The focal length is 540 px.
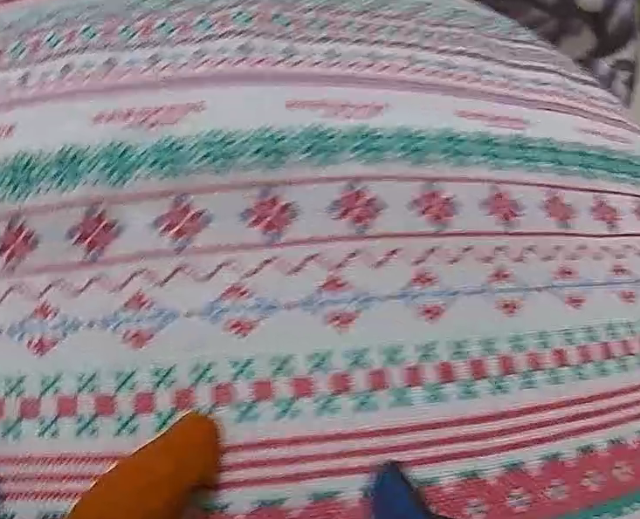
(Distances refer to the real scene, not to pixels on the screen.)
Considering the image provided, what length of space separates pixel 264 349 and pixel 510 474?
0.082 meters

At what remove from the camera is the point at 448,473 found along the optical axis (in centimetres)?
14.0

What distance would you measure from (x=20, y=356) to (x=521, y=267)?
0.166 m

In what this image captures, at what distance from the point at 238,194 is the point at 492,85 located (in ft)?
0.472

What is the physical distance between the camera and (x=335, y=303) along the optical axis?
0.530 ft

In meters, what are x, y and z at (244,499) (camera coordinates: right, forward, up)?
(-0.017, 0.127, -0.061)

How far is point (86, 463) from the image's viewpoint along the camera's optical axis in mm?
125

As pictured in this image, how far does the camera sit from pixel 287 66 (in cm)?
21.7

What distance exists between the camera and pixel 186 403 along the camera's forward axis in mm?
139

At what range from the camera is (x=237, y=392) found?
0.143 meters

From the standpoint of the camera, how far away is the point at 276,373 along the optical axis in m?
0.147

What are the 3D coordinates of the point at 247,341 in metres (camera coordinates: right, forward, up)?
(-0.020, 0.151, -0.023)

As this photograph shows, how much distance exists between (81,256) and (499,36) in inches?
10.10

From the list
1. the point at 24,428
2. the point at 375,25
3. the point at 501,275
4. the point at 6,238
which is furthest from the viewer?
the point at 375,25

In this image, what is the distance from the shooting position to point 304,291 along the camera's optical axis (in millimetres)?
162

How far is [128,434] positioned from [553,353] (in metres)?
0.135

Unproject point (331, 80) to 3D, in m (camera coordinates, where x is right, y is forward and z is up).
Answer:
(0.007, 0.216, 0.074)

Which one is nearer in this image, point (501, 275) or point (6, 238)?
point (6, 238)

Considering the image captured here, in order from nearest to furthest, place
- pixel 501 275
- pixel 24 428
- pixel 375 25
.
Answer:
pixel 24 428, pixel 501 275, pixel 375 25

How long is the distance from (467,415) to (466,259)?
0.053 metres

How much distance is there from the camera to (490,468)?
0.143 meters

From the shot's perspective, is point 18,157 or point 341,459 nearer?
point 341,459

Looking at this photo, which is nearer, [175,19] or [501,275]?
[501,275]
